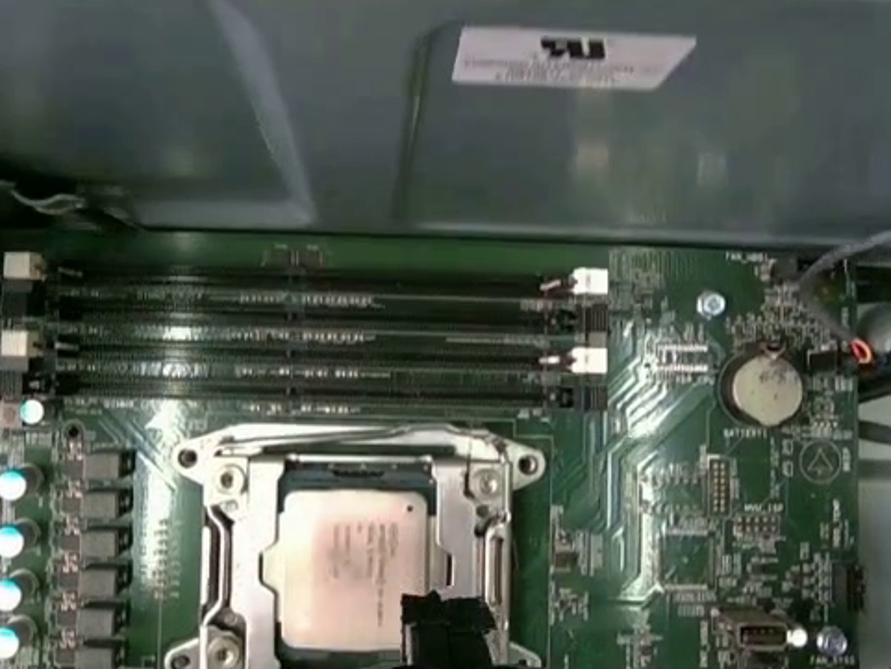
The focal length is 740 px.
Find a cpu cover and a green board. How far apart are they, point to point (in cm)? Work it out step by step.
Cpu cover: at (356, 447), depth ≈ 20.1 cm
Green board: at (678, 499), depth ≈ 20.6 cm
Offset in the image plane ≈ 9.2 cm
Depth offset = 20.6 − 20.1 = 0.5 cm
Straight-line distance = √(offset in the image plane² + depth offset²) = √(9.2² + 0.5²) = 9.2 cm
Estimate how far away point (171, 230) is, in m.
0.205
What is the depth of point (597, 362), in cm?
19.1
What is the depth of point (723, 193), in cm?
16.3
